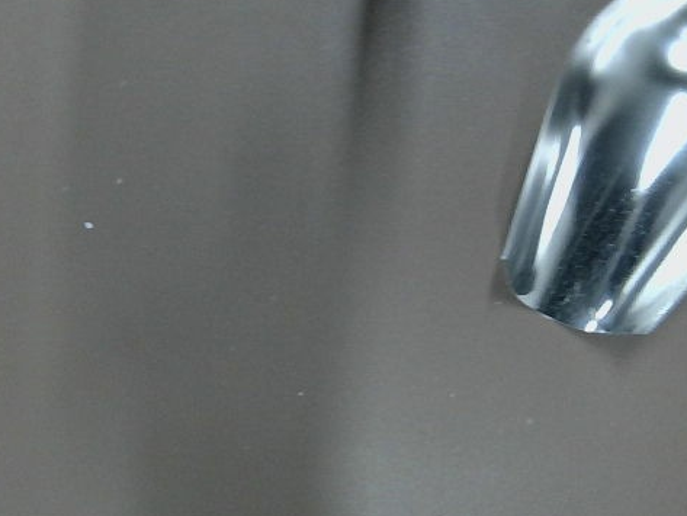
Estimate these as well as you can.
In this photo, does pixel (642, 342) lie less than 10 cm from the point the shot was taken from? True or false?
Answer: False
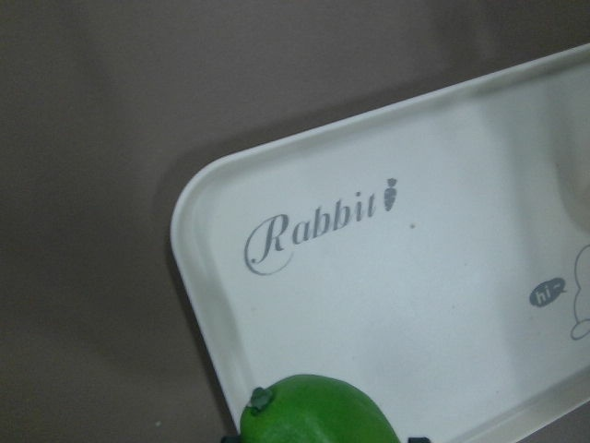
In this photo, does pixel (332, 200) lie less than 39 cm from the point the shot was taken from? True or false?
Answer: True
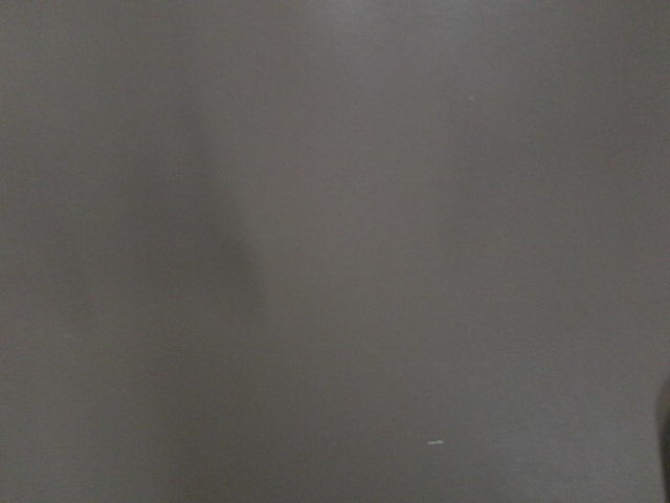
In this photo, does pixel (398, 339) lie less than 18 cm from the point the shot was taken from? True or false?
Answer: False
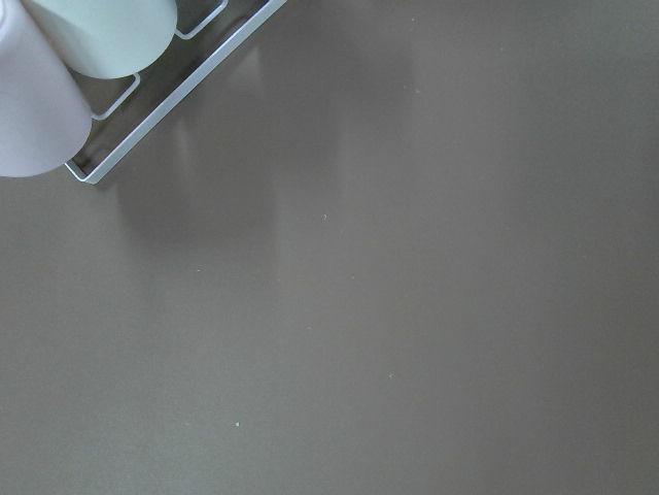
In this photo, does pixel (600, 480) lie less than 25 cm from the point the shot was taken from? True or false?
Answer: False
